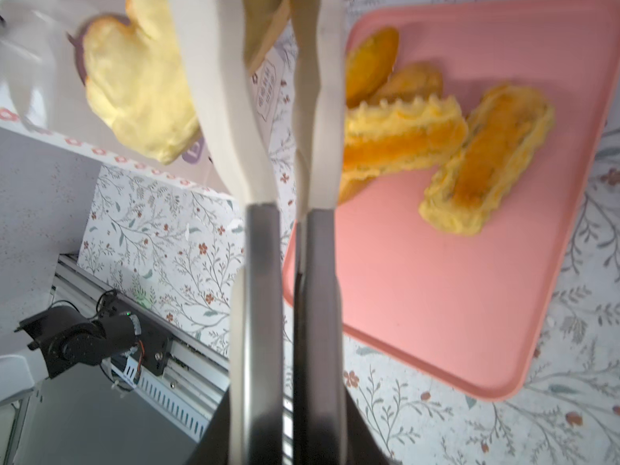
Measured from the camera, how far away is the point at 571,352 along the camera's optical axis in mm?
266

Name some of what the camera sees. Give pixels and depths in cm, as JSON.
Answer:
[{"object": "pink tray", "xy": [465, 284], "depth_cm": 29.6}]

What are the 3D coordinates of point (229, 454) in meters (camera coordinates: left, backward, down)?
(0.018, -0.058, 0.046)

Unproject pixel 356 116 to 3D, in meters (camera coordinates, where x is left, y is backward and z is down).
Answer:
(-0.041, -0.242, -0.097)

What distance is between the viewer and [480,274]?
0.29 m

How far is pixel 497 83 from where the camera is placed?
303mm

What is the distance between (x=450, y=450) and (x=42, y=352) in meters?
0.50

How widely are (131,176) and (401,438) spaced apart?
60.7cm

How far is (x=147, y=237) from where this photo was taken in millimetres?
485

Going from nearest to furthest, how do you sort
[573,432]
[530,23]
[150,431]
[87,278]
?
[573,432], [530,23], [150,431], [87,278]

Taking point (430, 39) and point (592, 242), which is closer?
point (592, 242)

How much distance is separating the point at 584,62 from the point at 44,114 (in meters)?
0.46

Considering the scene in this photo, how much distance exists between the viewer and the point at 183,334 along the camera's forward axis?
431 millimetres

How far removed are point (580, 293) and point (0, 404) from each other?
25.39 inches

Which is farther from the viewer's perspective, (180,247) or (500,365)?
(180,247)

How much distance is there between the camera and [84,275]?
0.55 metres

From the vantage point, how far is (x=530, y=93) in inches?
10.26

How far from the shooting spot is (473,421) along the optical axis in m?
0.28
